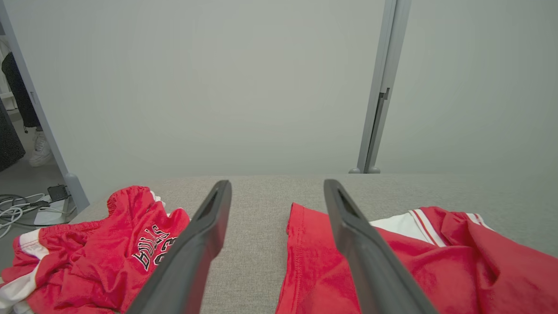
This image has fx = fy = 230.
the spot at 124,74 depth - 63 cm.
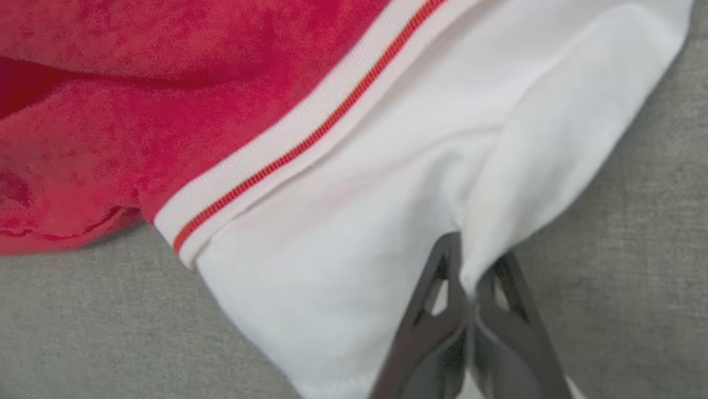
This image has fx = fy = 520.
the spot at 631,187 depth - 9 cm.
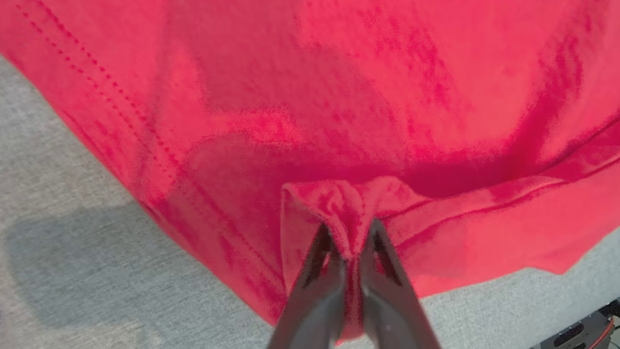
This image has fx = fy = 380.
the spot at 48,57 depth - 12 cm.
